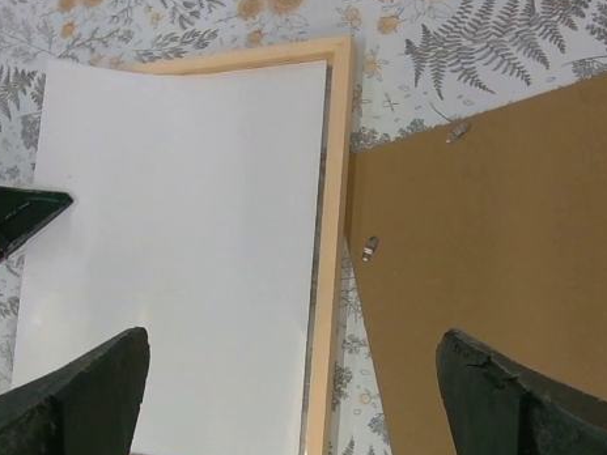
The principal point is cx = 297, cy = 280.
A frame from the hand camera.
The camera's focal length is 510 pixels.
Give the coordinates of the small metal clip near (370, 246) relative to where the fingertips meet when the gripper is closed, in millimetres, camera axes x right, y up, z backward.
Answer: [68, 48, -313]
